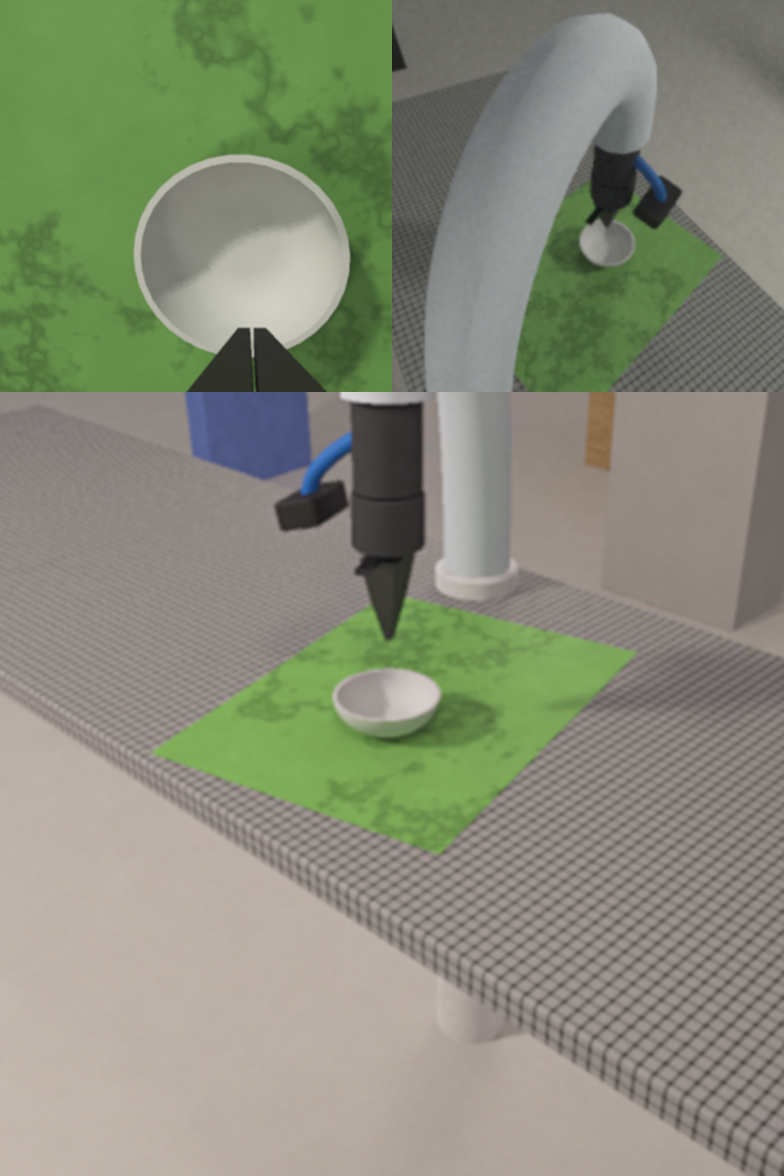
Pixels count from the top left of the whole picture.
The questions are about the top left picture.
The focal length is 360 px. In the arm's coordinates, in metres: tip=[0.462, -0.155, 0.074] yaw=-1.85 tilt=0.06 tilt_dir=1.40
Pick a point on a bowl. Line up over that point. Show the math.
Bowl: at (241, 252)
Going straight down, the gripper lands at: (256, 244)
Gap right in the image ≈ -0.008 m
Gap up in the image ≈ -0.004 m
Image right, in the arm's axes = (cos(yaw), sin(yaw)) = (cos(-1.85), sin(-1.85)) = (-0.276, -0.961)
Image up, in the arm's axes = (-sin(yaw), cos(yaw)) = (0.961, -0.276)
Move = gap right × image right + gap up × image up = -0.008 × (-0.276, -0.961) + (-0.004) × (0.961, -0.276) = (-0.002, 0.009) m
Goal = tip + move = (0.462, -0.155) + (-0.002, 0.009) = (0.460, -0.146) m
Length of the move = √((-0.002)² + 0.009²) = 0.009 m
Already lined up (within 0.02 m)? 0.009 < 0.02, so yes
